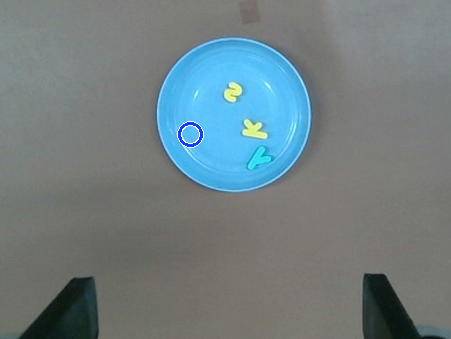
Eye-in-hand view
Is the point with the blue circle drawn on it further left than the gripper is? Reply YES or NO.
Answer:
YES
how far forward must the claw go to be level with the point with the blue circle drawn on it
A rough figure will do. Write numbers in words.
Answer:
Forty-three centimetres
